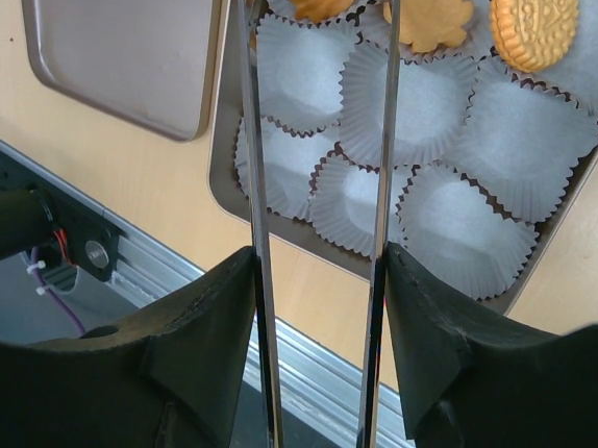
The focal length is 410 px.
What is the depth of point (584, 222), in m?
0.221
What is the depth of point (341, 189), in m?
0.262
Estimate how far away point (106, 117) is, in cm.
35.2
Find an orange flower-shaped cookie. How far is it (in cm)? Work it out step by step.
Location: (435, 13)
Edge pixels: (401, 8), (473, 11)
Apparent span = √((473 - 401)² + (11 - 8)²) = 72 px
True span ≈ 3.5 cm
Depth = focal length · true span / apparent span = 410 · 3.5 / 72 = 19.9 cm
